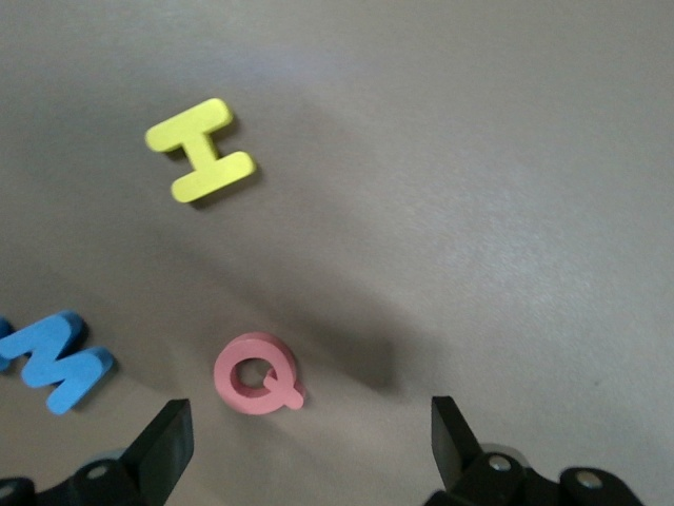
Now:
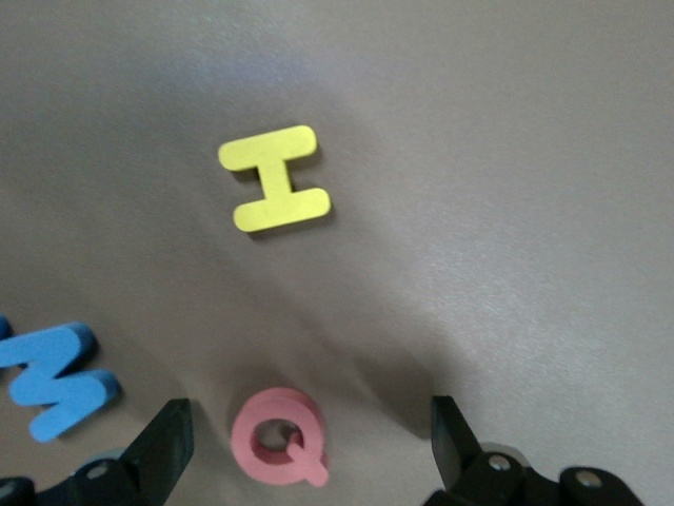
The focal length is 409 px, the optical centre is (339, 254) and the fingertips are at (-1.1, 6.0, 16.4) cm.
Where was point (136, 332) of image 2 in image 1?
[117, 309]
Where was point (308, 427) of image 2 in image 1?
[277, 360]
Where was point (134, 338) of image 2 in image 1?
[116, 315]
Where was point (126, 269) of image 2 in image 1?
[96, 256]
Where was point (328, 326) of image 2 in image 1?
[280, 278]
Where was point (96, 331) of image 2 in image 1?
[83, 315]
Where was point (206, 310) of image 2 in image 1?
[172, 278]
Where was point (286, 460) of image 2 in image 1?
[265, 391]
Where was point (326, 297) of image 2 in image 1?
[272, 248]
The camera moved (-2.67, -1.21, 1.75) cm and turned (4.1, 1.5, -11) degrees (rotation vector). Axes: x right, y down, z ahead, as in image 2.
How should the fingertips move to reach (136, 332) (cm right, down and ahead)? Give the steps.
In image 1: (117, 309)
Lens distortion: small
Without the rotation = (117, 309) rotated by (-4.1, -1.5, 11) degrees = (92, 294)
Parallax in x = 92 - 136 = -44 px
Pixels from centre = 92 - 339 = -247 px
Depth = (focal length * move right - pixels from centre * move ahead) / parallax = (409 * (-2.67) - (-247) * 1.75) / (-44) = (-1092.03 - (-432.25)) / (-44) = -659.78 / (-44) = 15.0 cm
Right of the camera = (x - centre x) * depth / focal length = (136 - 339) * 15.0 / 409 = -7.4 cm
Down from the camera = (y - centre y) * depth / focal length = (332 - 254) * 15.0 / 409 = 2.9 cm
From the fingertips = (right, down, depth) - fingertips = (-7.4, 2.9, 15.0) - (-1.1, 6.0, 16.4) = (-6.3, -3.1, -1.4) cm
Would the fingertips close on that exact spot? no
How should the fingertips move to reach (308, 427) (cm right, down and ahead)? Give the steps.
In image 1: (277, 360)
Lens distortion: small
Without the rotation = (277, 360) rotated by (-4.1, -1.5, 11) degrees = (242, 377)
Parallax in x = 242 - 308 = -66 px
Pixels from centre = 242 - 339 = -97 px
Depth = (focal length * move right - pixels from centre * move ahead) / parallax = (409 * (-2.67) - (-97) * 1.75) / (-66) = (-1092.03 - (-169.75)) / (-66) = -922.28 / (-66) = 14.0 cm
Right of the camera = (x - centre x) * depth / focal length = (308 - 339) * 14.0 / 409 = -1.1 cm
Down from the camera = (y - centre y) * depth / focal length = (427 - 254) * 14.0 / 409 = 5.9 cm
From the fingertips = (right, down, depth) - fingertips = (-1.1, 5.9, 14.0) - (-1.1, 6.0, 16.4) = (0.0, -0.1, -2.4) cm
Would the fingertips close on that exact spot? yes
